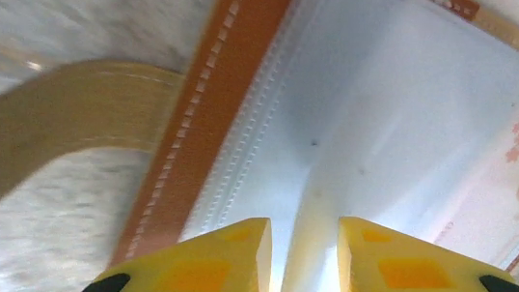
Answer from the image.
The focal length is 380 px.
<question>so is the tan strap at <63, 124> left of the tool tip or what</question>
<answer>yes</answer>
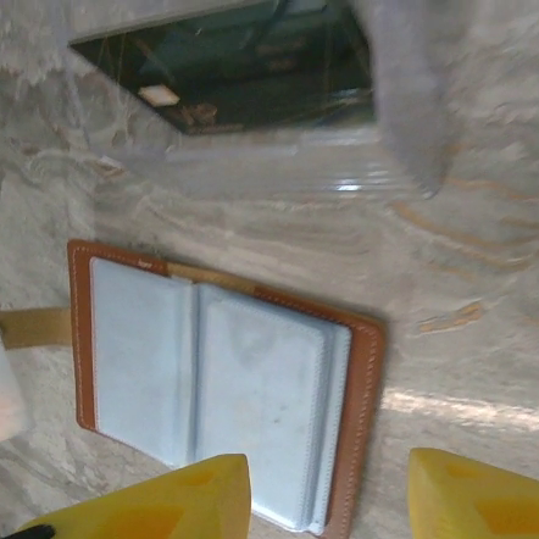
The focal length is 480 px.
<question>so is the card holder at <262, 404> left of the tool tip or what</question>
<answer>yes</answer>
